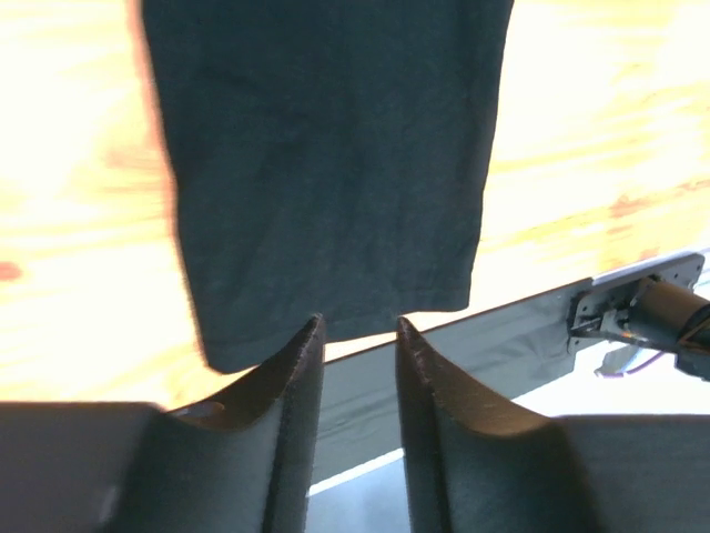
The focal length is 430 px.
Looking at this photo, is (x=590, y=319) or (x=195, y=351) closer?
(x=195, y=351)

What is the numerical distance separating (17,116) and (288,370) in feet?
0.62

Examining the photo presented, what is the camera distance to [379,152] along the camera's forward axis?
0.27 metres

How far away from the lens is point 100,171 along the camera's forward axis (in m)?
0.21

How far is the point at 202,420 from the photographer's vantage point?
0.210ft

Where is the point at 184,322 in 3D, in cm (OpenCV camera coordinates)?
(-10.8, 3.2, 26.1)

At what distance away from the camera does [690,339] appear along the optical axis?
0.39 m

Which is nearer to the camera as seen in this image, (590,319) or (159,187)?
(159,187)

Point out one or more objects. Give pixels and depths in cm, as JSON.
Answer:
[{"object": "black t-shirt", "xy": [333, 167], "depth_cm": 26.1}]

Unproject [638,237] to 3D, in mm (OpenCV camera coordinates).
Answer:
(276, -33, 428)

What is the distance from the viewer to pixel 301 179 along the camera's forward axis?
0.26 meters

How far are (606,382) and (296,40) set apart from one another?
0.51m

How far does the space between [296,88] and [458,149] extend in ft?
0.39

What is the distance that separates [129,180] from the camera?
21.8cm

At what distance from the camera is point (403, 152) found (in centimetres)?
27.7

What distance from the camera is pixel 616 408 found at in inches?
21.61

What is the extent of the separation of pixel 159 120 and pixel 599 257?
391 mm
